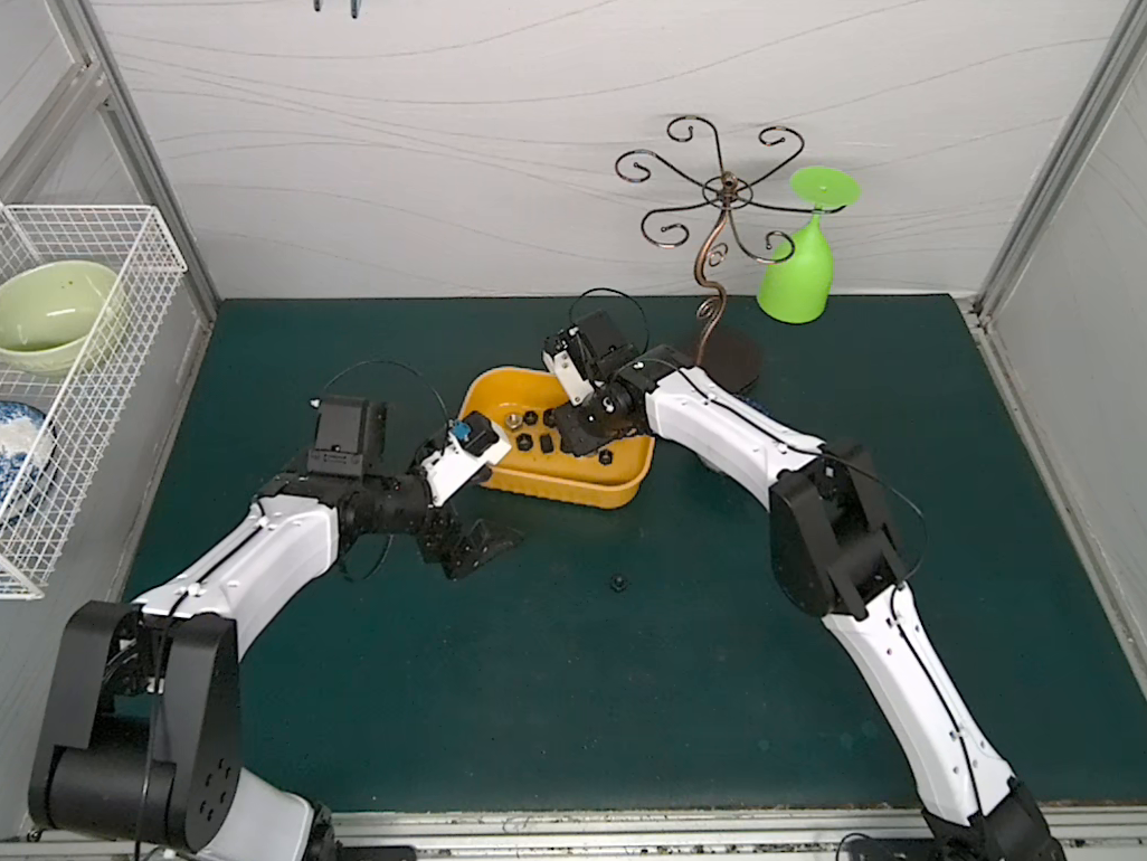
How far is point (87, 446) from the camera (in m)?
0.66
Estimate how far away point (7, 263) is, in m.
0.77
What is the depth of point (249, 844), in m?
0.57
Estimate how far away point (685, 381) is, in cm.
76.4
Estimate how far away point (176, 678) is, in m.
0.45
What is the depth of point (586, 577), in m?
0.97
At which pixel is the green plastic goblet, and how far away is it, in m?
(798, 289), 0.956 m
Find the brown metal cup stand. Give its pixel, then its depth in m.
(729, 196), 0.903 m
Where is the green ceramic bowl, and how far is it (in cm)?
(40, 318), 73.1 cm
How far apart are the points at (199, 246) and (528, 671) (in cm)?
75.8
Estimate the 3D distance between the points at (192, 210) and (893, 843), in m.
1.12
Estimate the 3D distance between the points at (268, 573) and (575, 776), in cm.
43.3
